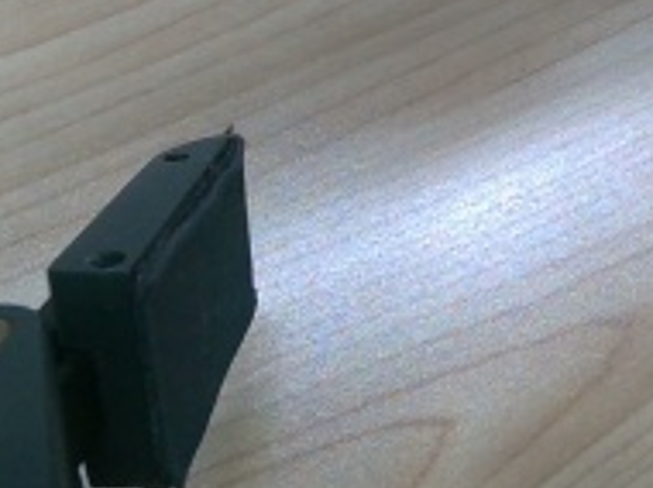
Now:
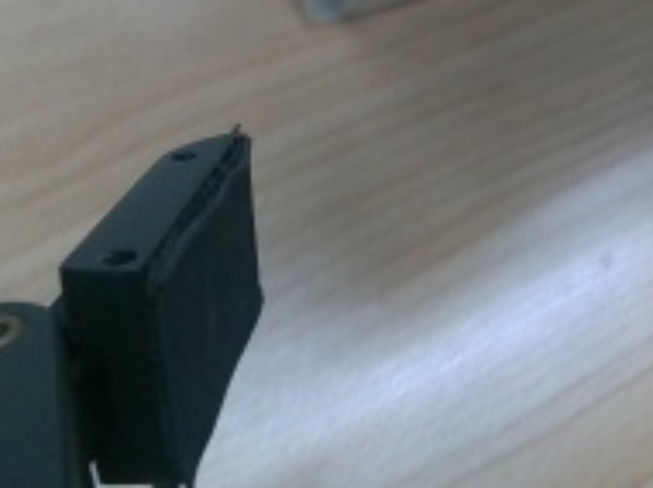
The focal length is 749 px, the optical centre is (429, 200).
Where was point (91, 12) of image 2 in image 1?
out of view
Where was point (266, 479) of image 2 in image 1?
[412, 255]
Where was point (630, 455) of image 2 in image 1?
out of view
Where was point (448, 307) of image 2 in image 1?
[590, 99]
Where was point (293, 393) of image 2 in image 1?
[434, 172]
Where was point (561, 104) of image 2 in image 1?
out of view
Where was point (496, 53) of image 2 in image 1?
out of view
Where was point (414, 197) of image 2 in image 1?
out of view
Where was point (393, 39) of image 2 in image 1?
out of view
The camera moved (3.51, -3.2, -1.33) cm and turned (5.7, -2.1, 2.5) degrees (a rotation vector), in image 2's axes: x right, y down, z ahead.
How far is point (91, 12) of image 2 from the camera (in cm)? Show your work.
In image 1: out of view, so can't triangulate
Depth ≈ 20.8 cm
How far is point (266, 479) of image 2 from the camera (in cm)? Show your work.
In image 1: (412, 255)
Lens distortion: small
Without the rotation = (412, 255) rotated by (-5.7, 2.1, -2.5) degrees = (444, 331)
Shift in x = 444 - 266 = 178 px
Pixels from centre = 444 - 429 = 15 px
Depth = (focal length * move right - pixels from centre * move ahead) / shift = (749 * 3.51 - 15 * (-1.33)) / 178 = (2628.99 - (-19.95)) / 178 = 2648.94 / 178 = 14.9 cm
